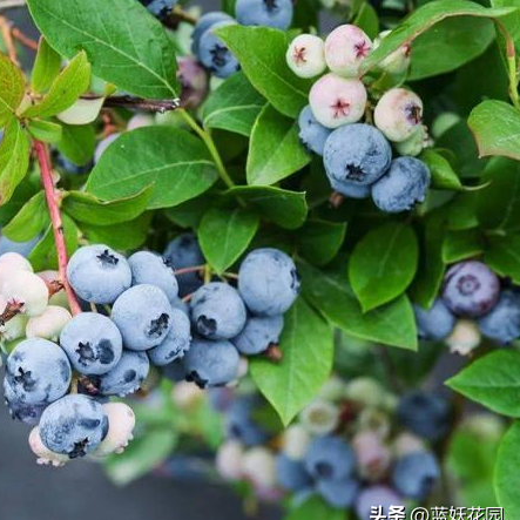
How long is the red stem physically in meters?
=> 0.041 metres
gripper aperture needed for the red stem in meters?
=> 0.002 metres
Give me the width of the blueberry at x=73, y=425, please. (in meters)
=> 0.015 metres
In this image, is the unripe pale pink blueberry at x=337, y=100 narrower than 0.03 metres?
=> yep
